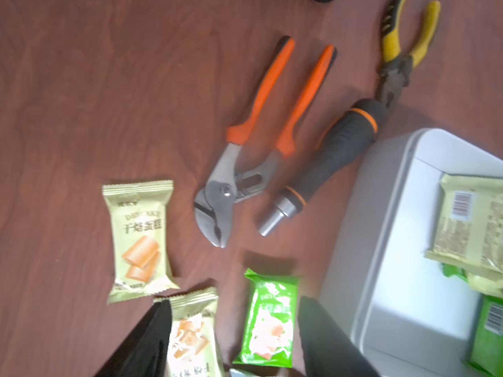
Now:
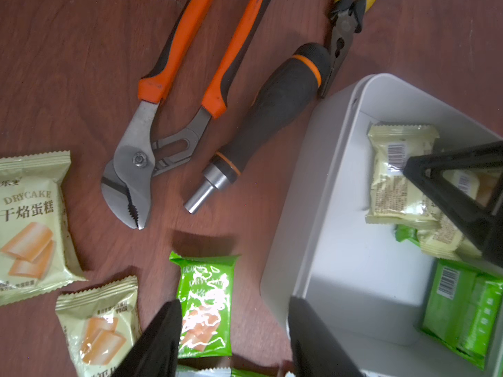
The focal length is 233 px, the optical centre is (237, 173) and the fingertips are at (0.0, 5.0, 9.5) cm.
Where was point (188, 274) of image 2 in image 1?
[260, 289]
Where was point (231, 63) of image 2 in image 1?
[301, 114]
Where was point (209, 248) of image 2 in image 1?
[274, 268]
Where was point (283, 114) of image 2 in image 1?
[346, 157]
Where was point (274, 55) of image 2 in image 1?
[332, 106]
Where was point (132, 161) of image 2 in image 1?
[221, 191]
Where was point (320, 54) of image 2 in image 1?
[378, 108]
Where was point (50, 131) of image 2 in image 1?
[156, 164]
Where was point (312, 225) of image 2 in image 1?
[375, 256]
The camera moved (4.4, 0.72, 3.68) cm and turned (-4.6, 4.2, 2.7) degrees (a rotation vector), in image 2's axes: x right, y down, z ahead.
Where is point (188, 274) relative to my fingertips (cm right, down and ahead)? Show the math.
In image 1: (260, 289)
Lens distortion: small
With the camera's turn undone = (260, 289) rotated by (4.6, -4.2, -2.7) degrees = (247, 265)
Parallax in x = 247 − 188 = 59 px
Pixels from centre = 247 − 237 = 10 px
Depth = (focal length × move right − pixels from centre × move ahead) ÷ parallax = (233 × 4.4 − 10 × 3.68) ÷ 59 = (1025.2 − 36.8) ÷ 59 = 988.4 ÷ 59 = 16.8 cm
Right of the camera ≈ -3.6 cm
Down from the camera ≈ 6.8 cm
Offset = (right, down, depth) − fingertips = (-3.6, 6.8, 16.8) − (0.0, 5.0, 9.5) = (-3.6, 1.8, 7.3) cm
Between the fingers? no
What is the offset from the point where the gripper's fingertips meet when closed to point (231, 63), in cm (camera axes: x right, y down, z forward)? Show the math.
In image 1: (301, 114)
Lens distortion: small
With the camera's turn undone = (301, 114) rotated by (4.6, -4.2, -2.7) degrees = (281, 92)
Parallax in x = 281 − 231 = 50 px
Pixels from centre = 281 − 237 = 44 px
Depth = (focal length × move right − pixels from centre × move ahead) ÷ parallax = (233 × 4.4 − 44 × 3.68) ÷ 50 = (1025.2 − 161.92) ÷ 50 = 863.28 ÷ 50 = 17.3 cm
Right of the camera ≈ -0.5 cm
Down from the camera ≈ -7.7 cm
Offset = (right, down, depth) − fingertips = (-0.5, -7.7, 17.3) − (0.0, 5.0, 9.5) = (-0.5, -12.7, 7.8) cm
Between the fingers? no
